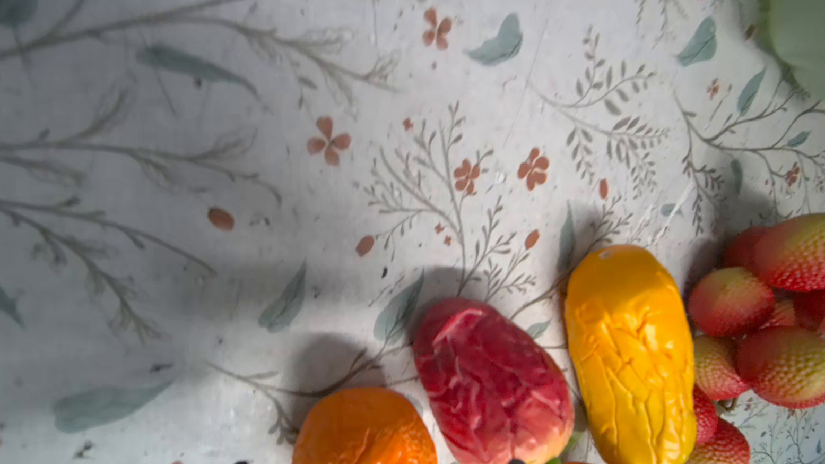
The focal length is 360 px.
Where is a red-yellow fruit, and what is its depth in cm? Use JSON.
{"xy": [788, 363], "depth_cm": 18.1}
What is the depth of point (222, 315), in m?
0.118
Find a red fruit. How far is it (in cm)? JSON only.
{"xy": [731, 301], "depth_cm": 20.1}
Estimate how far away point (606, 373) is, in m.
0.170
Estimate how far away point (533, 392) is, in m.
0.126
